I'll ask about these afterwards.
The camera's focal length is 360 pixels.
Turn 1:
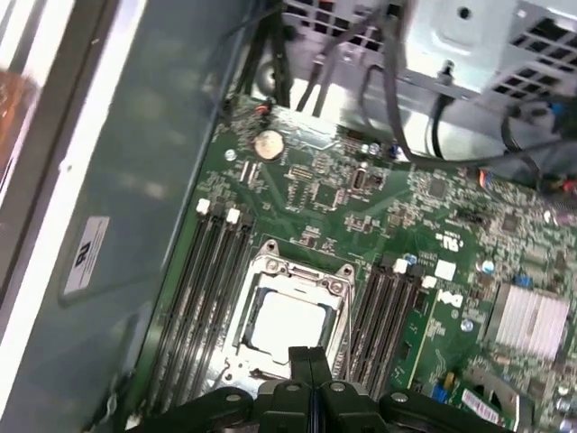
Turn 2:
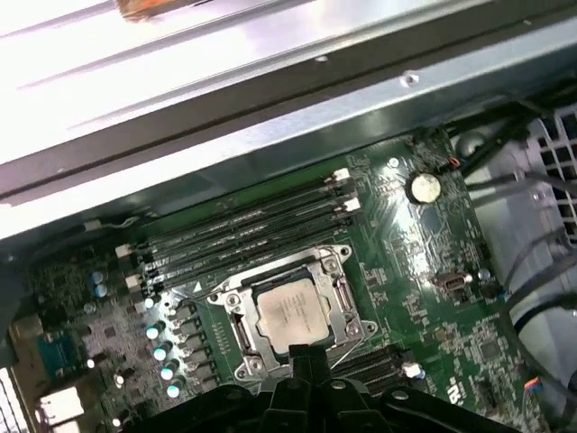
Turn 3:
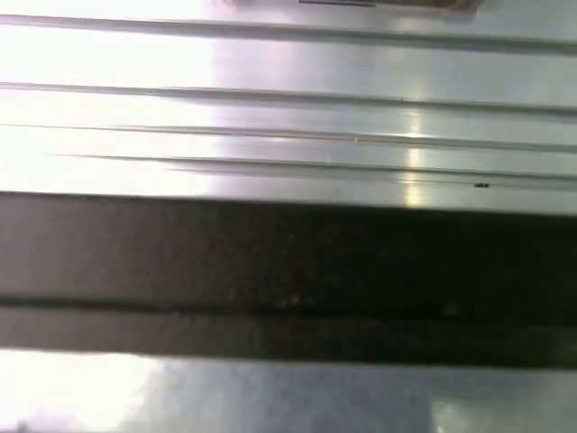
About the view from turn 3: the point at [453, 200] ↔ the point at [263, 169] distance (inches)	4.4
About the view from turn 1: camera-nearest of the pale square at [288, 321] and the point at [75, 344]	point at [75, 344]
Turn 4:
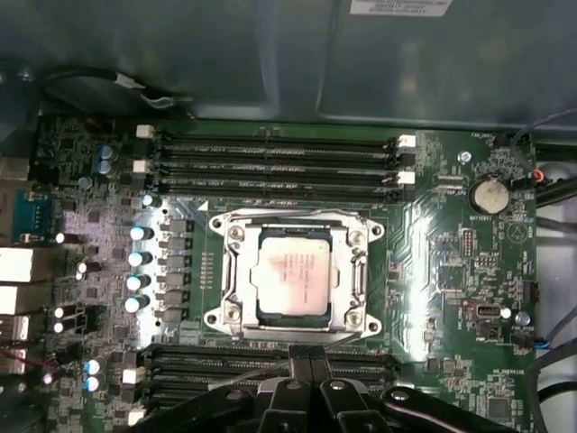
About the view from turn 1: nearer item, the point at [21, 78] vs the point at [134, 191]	point at [134, 191]
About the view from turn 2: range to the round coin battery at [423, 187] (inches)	9.5
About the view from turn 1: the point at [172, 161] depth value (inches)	7.8
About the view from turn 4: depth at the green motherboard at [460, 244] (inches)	8.3
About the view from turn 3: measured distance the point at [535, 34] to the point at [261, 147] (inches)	6.8
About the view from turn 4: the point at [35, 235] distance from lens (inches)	8.2
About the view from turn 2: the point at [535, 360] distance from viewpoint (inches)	9.5
